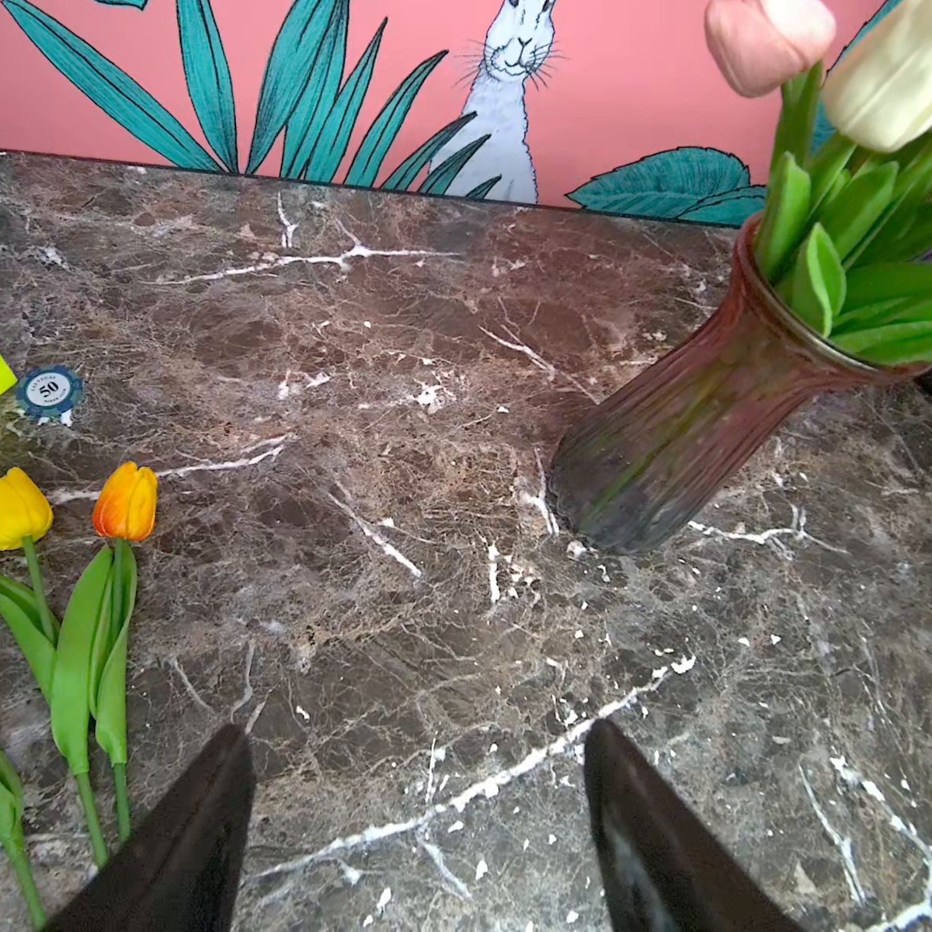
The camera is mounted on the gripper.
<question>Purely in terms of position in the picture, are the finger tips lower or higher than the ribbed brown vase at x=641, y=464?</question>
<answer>In the picture, the finger tips appear lower than the ribbed brown vase at x=641, y=464.</answer>
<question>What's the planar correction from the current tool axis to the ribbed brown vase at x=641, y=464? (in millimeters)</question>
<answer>Move 141 mm right and 64 mm down.</answer>
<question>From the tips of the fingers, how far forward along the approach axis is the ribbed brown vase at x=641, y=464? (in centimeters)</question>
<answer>22.4 cm along the approach axis.</answer>
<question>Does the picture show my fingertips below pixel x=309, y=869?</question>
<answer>No.</answer>
